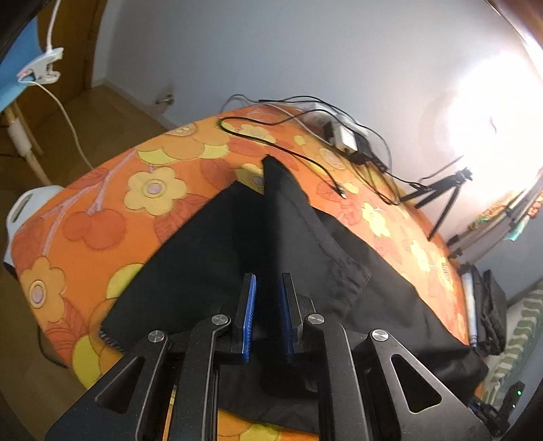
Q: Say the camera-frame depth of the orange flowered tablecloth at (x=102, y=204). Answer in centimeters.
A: 14.9
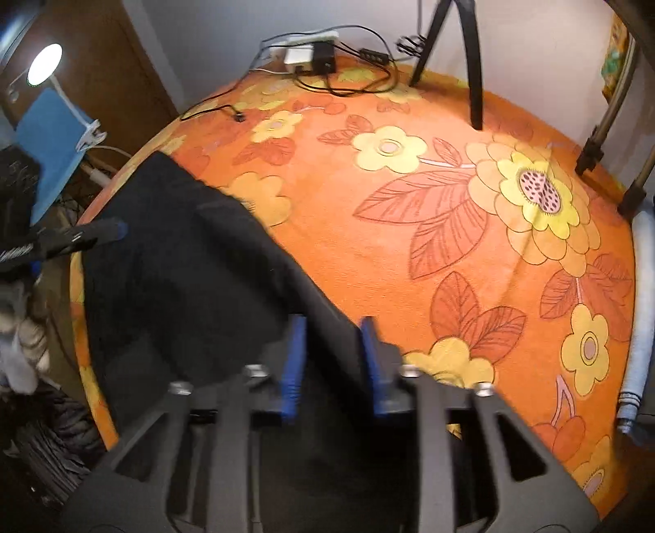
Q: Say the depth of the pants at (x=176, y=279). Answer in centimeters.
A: 17.7
